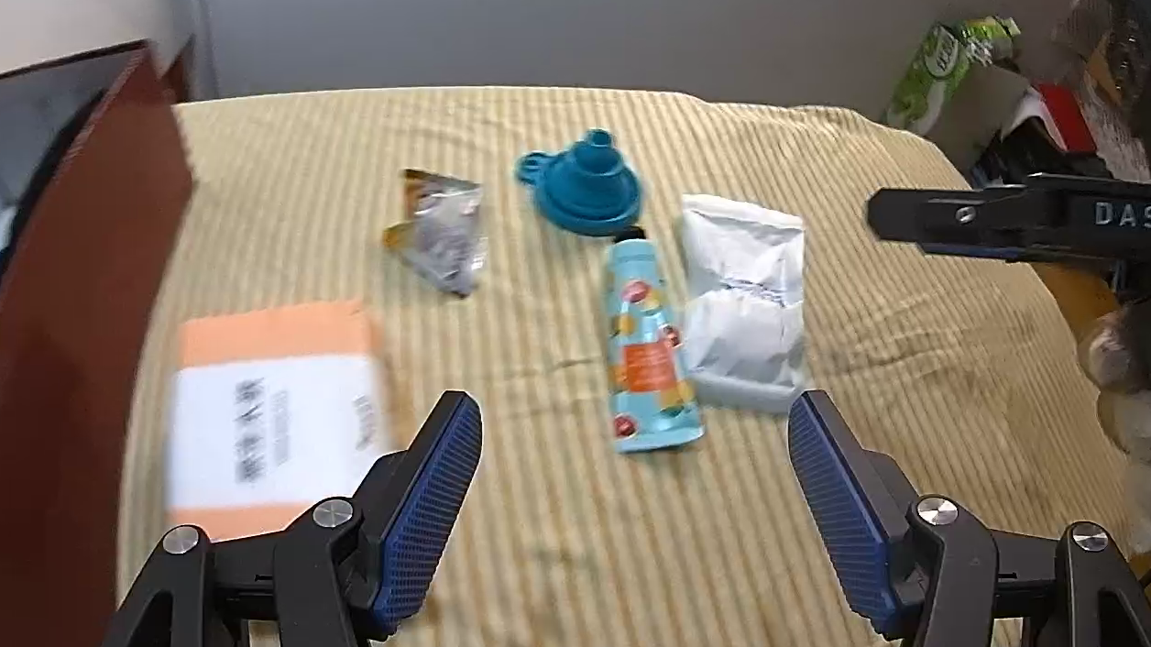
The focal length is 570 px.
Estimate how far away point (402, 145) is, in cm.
31.8
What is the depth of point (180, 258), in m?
0.23
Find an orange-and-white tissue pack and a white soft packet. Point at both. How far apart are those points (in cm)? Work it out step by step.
Orange-and-white tissue pack: at (277, 422), depth ≈ 15.8 cm
White soft packet: at (745, 253), depth ≈ 30.7 cm
Gap across the image ≈ 19.1 cm
Depth gap = 30.7 - 15.8 = 14.9 cm
Total distance = sqrt(gap across the image^2 + depth gap^2) = sqrt(19.1^2 + 14.9^2) = 24.2 cm
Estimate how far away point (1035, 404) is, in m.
0.30
